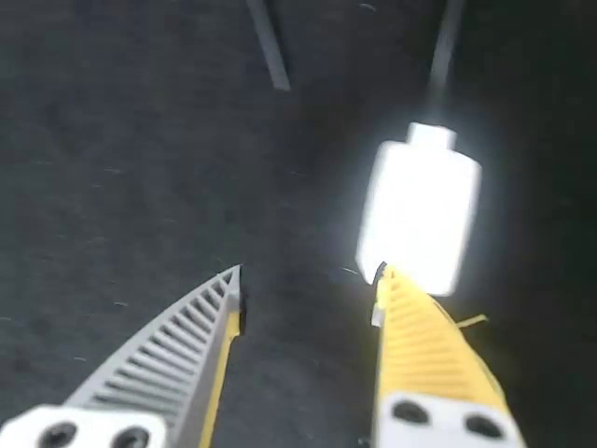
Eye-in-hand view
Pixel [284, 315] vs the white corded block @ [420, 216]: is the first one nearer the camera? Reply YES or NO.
NO
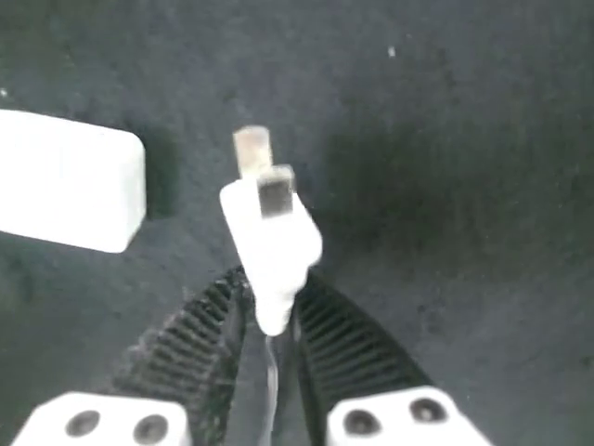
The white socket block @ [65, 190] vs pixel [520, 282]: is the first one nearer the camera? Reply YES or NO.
YES
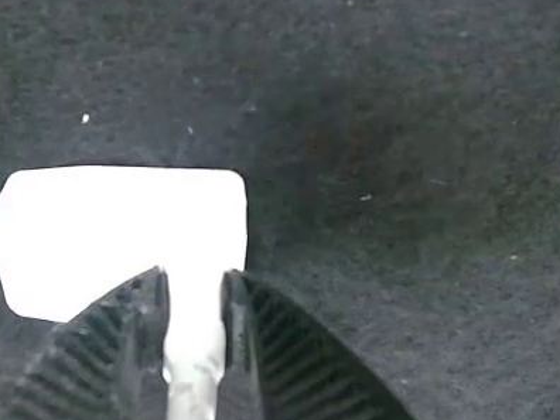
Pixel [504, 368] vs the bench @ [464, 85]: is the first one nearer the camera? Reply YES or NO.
NO
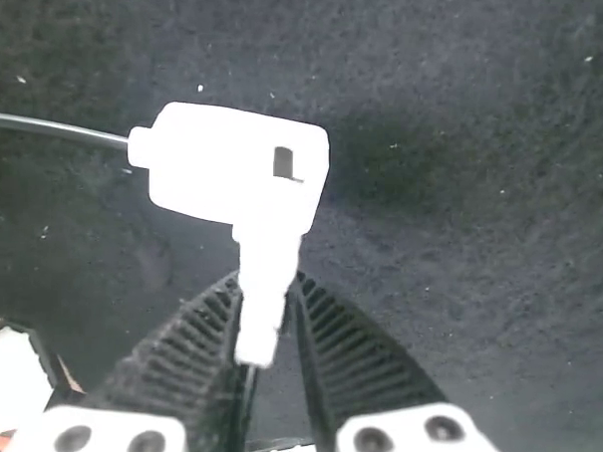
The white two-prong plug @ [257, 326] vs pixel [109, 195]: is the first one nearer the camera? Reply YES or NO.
YES
